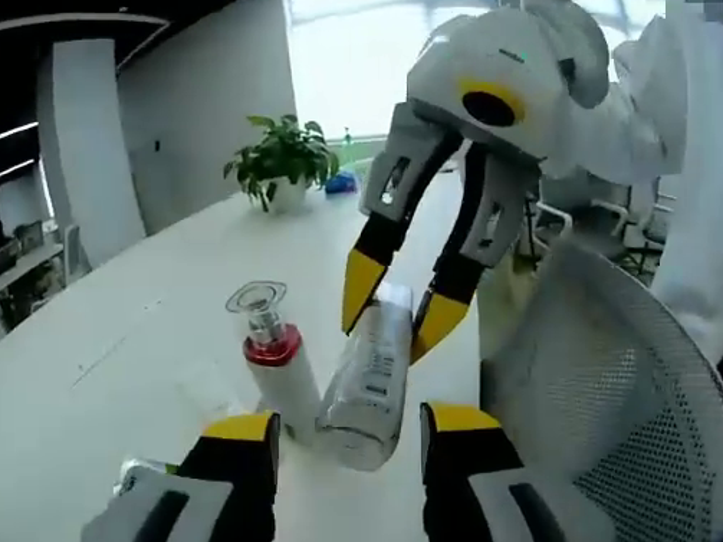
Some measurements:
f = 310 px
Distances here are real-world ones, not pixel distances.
> Find the distance between the spot at (334, 483) and the spot at (170, 338).
approx. 37 centimeters
> Is the spot at (417, 365) nearer the camera than the spot at (334, 483), or is it the reverse?
the spot at (334, 483)
> How far is the spot at (114, 350) to the spot at (476, 222)?
approx. 58 centimeters
